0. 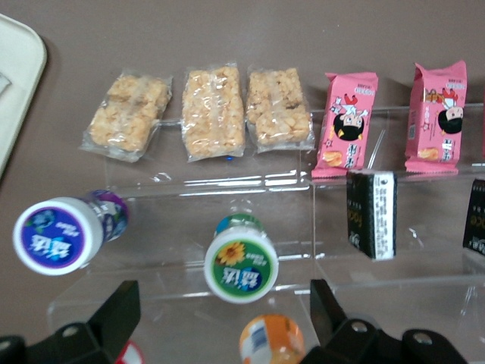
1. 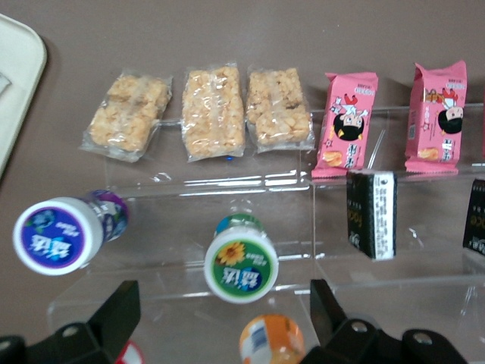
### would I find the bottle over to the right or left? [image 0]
left

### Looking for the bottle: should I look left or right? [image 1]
left

